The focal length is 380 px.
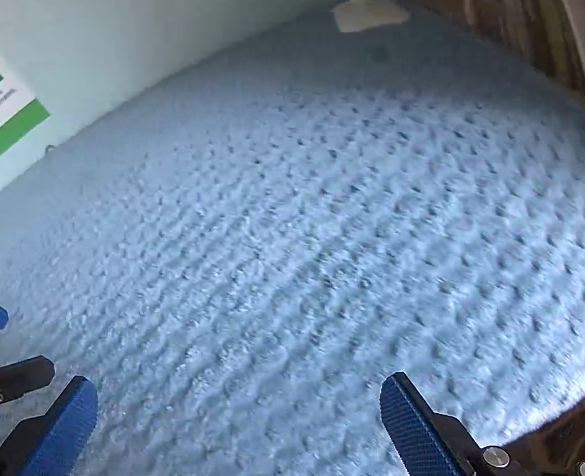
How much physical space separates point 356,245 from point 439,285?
66 mm

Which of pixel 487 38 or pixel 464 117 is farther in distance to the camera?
pixel 487 38

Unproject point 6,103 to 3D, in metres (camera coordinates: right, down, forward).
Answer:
(-0.542, -0.285, 0.557)

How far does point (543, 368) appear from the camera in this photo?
0.175 m

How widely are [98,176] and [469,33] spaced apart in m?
0.525

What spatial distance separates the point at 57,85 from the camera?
22.86 inches

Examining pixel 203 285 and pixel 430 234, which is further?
pixel 203 285

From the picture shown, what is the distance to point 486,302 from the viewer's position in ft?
0.684

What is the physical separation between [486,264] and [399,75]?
23.9cm

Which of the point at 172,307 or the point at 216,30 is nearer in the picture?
the point at 172,307

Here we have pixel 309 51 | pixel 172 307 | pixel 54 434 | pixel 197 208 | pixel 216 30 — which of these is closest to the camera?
pixel 54 434

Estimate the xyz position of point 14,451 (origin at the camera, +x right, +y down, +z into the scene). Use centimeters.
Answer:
(-6.3, 4.8, 5.9)

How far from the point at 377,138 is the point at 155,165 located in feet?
0.856

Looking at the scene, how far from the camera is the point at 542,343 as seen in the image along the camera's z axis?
18.2 centimetres

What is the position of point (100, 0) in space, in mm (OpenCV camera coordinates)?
(-308, -425, 504)

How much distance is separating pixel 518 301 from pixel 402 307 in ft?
0.248

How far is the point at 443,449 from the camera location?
0.247ft

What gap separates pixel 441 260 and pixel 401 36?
327 millimetres

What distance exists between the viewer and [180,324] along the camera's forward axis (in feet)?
0.908

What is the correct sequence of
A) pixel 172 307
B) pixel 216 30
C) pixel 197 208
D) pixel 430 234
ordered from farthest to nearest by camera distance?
pixel 216 30 > pixel 197 208 > pixel 172 307 > pixel 430 234

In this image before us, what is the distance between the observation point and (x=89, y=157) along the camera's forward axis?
0.531 metres

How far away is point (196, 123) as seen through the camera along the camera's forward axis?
454mm

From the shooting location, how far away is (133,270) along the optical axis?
333 mm
